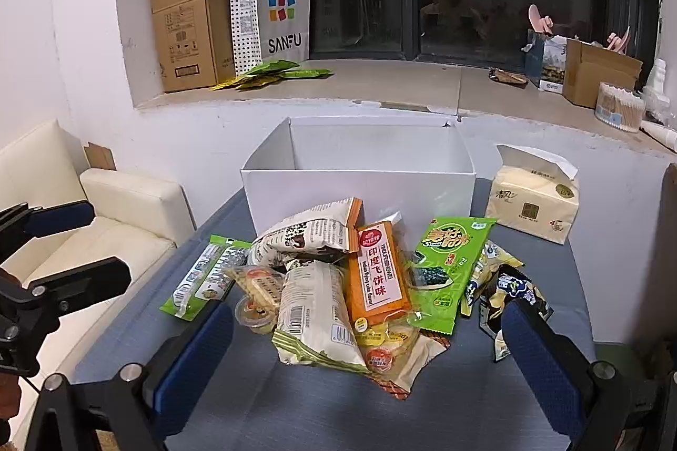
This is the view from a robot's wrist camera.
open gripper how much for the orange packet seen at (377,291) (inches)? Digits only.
2.3

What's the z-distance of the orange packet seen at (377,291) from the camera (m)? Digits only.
0.300

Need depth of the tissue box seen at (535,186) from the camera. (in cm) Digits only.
41.2

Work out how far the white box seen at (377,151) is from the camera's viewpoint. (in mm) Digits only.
569

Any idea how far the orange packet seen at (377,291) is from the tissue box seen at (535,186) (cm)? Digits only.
27.8

